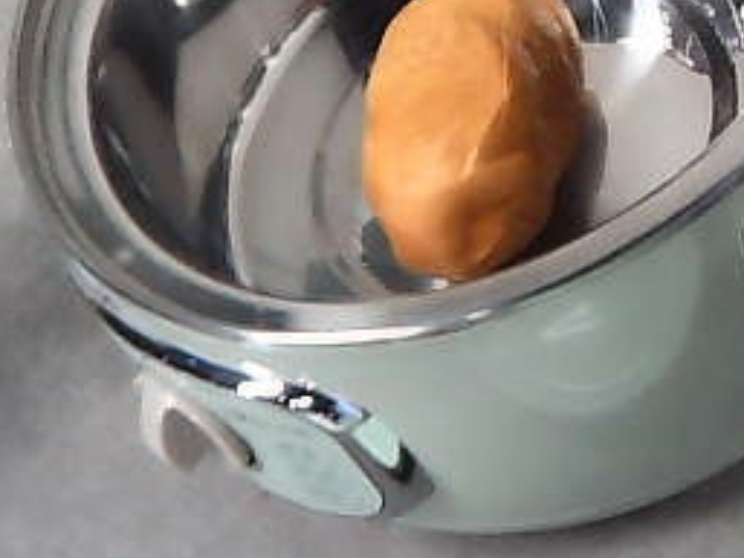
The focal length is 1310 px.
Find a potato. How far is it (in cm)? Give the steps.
Position in the image: (479, 79)
Edges: (366, 121), (580, 121)
Size in the image = 580 − 366 = 214 px
Physical size ≈ 6.1 cm
Distance from the camera = focal length × physical size ÷ size in the image = 1310 × 6.1 ÷ 214 = 37.3 cm
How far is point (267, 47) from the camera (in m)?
0.435
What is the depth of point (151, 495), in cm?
45.6
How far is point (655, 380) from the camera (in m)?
0.305
